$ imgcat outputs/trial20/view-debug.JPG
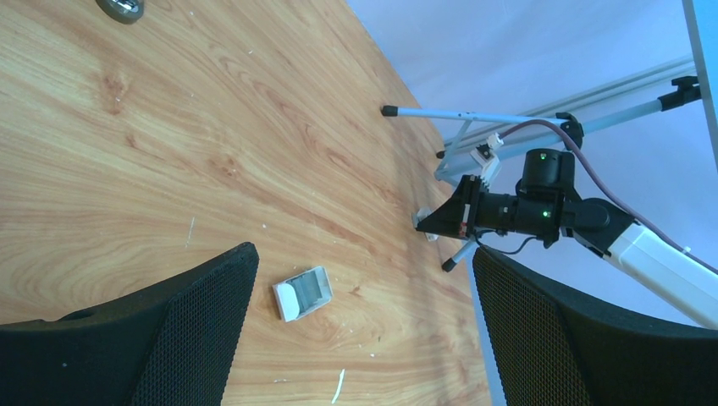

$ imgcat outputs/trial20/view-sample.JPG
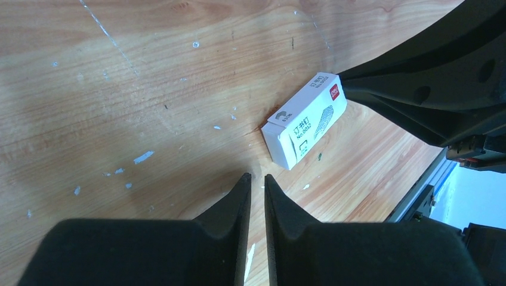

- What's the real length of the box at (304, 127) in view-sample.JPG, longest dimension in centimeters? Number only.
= 6.5
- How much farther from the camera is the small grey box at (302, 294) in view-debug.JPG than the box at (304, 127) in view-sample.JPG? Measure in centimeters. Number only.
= 15.8
